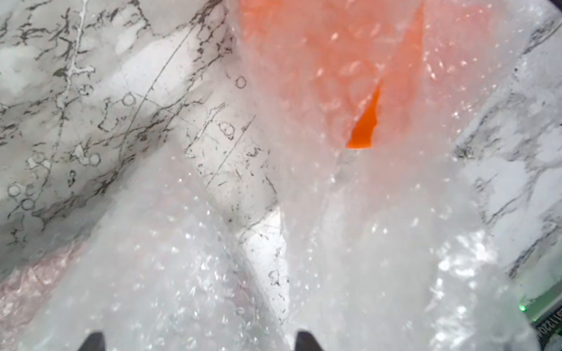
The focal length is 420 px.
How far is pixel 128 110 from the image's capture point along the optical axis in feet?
0.557

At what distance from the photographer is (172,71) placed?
0.173 metres

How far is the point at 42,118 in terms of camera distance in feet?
0.501

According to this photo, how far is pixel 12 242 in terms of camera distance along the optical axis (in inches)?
6.47

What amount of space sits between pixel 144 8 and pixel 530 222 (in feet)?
1.007

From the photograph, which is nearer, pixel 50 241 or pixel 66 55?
pixel 66 55

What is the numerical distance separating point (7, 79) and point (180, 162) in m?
0.079

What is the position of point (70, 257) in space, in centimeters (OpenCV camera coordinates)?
(-9.2, 3.5, 17.6)

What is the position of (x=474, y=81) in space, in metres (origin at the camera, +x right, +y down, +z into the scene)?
(0.104, -0.051, 0.258)

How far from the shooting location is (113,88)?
163 mm

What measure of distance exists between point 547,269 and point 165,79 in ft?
1.103

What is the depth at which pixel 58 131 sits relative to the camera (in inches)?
6.21

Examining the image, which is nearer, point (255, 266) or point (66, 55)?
point (66, 55)

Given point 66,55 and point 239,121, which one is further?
point 239,121

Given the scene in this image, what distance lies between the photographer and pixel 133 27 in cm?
15.9

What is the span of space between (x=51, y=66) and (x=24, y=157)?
0.037 m

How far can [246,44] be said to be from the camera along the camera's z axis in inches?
6.80
